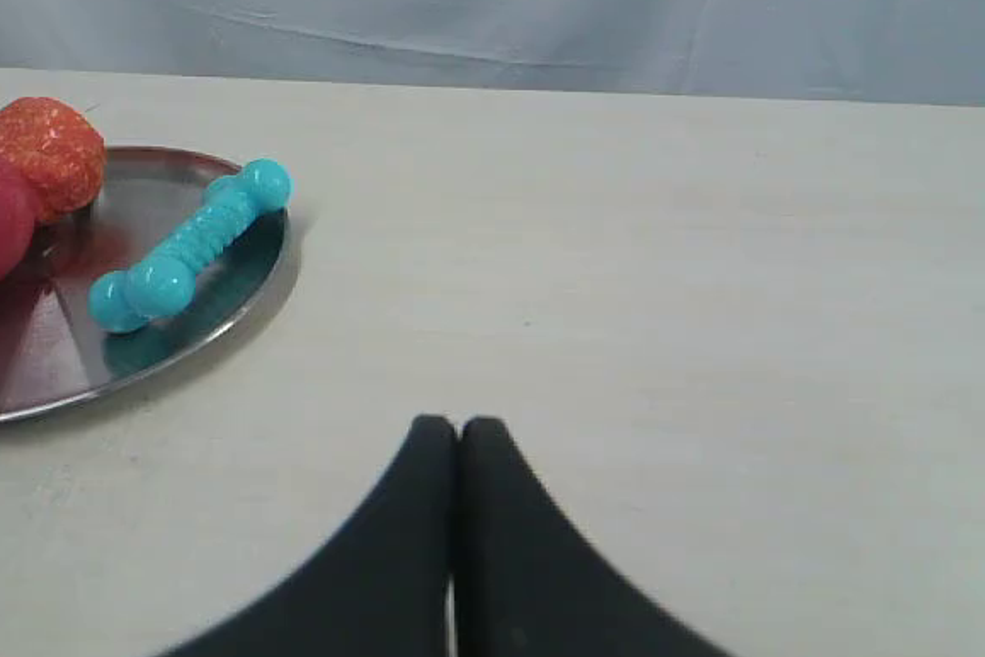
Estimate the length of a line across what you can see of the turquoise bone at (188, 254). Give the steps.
Real size ≈ 13.8 cm
Opposite edges: (101, 327), (286, 172)
Size in the image = √((286 − 101)² + (327 − 172)²) = 241 px
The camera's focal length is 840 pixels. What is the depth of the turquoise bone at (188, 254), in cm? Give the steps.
Depth = focal length × real size / size in the image = 840 × 13.8 / 241 = 48.1 cm
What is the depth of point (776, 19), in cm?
98.8
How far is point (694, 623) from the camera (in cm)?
29.0
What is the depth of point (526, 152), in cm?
58.6
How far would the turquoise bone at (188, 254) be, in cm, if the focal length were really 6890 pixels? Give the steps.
Depth = focal length × real size / size in the image = 6890 × 13.8 / 241 = 394.5 cm
